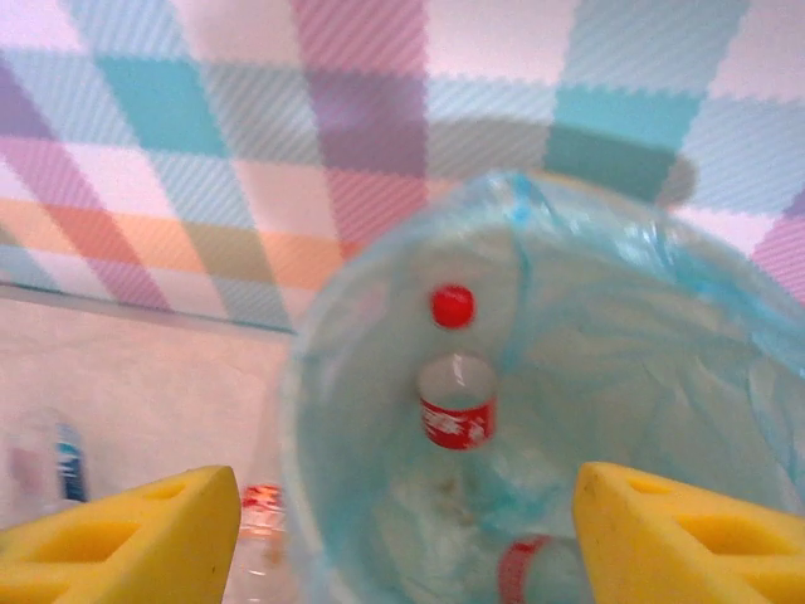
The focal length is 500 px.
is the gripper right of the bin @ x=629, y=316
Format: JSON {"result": false}
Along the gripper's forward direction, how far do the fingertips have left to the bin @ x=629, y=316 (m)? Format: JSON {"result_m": 0.216}
